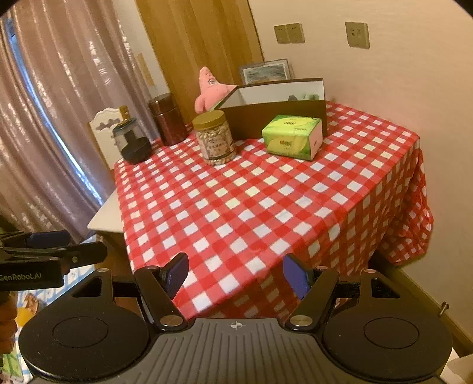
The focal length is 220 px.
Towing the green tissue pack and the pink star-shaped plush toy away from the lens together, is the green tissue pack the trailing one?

Yes

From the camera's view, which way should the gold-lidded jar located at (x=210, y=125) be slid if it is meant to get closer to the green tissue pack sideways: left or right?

Right

